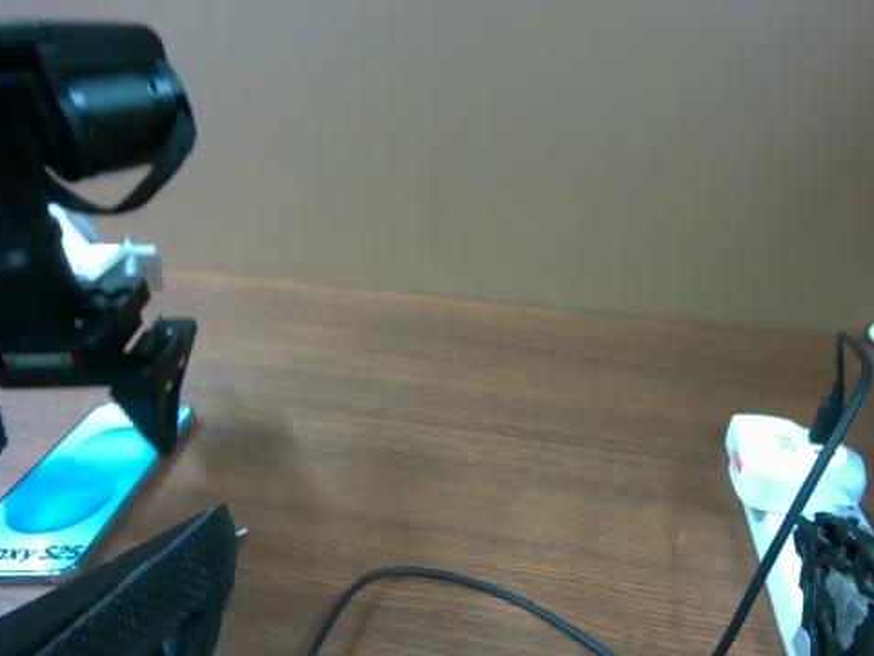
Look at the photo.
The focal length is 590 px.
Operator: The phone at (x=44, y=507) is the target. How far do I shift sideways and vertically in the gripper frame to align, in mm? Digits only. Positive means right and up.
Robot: (-267, -156)
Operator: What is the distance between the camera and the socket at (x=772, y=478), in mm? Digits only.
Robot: 329
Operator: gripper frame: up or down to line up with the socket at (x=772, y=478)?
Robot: down
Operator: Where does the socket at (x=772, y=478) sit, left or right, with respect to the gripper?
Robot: right
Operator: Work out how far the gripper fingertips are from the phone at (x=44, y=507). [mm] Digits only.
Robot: 358
